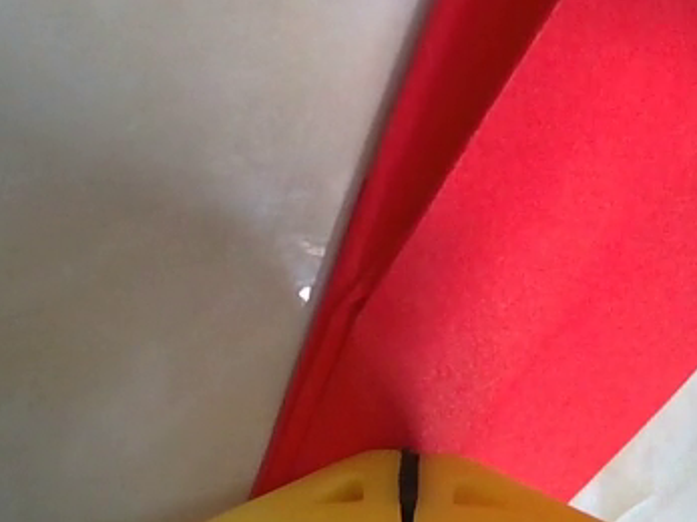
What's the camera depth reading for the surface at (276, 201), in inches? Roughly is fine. I'd say 3 inches.
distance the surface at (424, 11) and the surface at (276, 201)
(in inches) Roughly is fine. The distance is about 1 inch.
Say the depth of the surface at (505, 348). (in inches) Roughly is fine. 4 inches.
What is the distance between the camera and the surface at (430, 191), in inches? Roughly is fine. I'd say 3 inches.
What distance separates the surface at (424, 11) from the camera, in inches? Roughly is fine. 3 inches, roughly.
